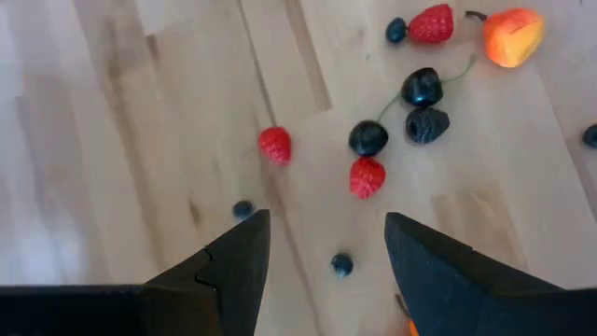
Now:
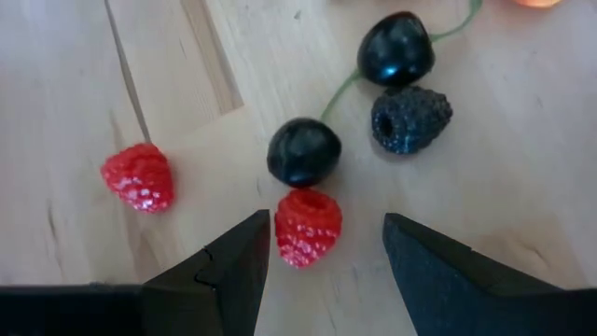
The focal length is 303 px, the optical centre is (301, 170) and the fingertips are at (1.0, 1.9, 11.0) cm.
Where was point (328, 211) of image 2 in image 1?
[379, 170]
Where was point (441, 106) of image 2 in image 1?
[444, 120]
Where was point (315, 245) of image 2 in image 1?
[372, 186]
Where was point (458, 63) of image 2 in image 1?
[457, 95]
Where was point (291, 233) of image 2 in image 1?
[359, 178]
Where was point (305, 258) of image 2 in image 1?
[365, 191]
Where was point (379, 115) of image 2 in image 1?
[410, 122]
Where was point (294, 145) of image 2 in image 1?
[364, 135]
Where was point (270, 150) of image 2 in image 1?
[350, 136]
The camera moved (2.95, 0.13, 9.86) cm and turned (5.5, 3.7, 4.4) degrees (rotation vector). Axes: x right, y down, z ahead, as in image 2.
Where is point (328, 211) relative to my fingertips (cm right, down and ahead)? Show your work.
Match in image 1: (379, 170)
Lens distortion: small
Corrected for the turn = (379, 170) rotated by (-5.5, -3.7, -4.4) degrees = (360, 194)
Shift in x = 360 - 328 = 32 px
Pixels from centre = 360 - 301 = 59 px
Depth = (focal length · move right - pixels from centre · move ahead) / shift = (303 · 2.95 - 59 · 9.86) / 32 = (893.85 - 581.74) / 32 = 312.11 / 32 = 9.8 cm
Right of the camera = (x - centre x) · depth / focal length = (328 - 301) · 9.8 / 303 = 0.9 cm
Down from the camera = (y - centre y) · depth / focal length = (211 - 170) · 9.8 / 303 = 1.3 cm
From the fingertips = (right, down, depth) - fingertips = (0.9, 1.3, 9.8) - (1.0, 1.9, 11.0) = (-0.1, -0.6, -1.2) cm
Between the fingers? yes
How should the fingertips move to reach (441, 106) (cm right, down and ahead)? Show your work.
Match in image 1: (444, 120)
Lens distortion: small
Corrected for the turn = (444, 120) rotated by (-5.5, -3.7, -4.4) degrees = (416, 141)
Shift in y = 141 - 106 = 35 px
Pixels from centre = 141 - 170 = -29 px
Depth = (focal length · move down - pixels from centre · move ahead) / shift = (303 · 0.13 - (-29) · 9.86) / 35 = (39.39 - (-285.94)) / 35 = 325.33 / 35 = 9.3 cm
Right of the camera = (x - centre x) · depth / focal length = (441 - 301) · 9.3 / 303 = 4.3 cm
Down from the camera = (y - centre y) · depth / focal length = (106 - 170) · 9.3 / 303 = -2.0 cm
From the fingertips = (right, down, depth) - fingertips = (4.3, -2.0, 9.3) - (1.0, 1.9, 11.0) = (3.3, -3.9, -1.7) cm
Between the fingers? no
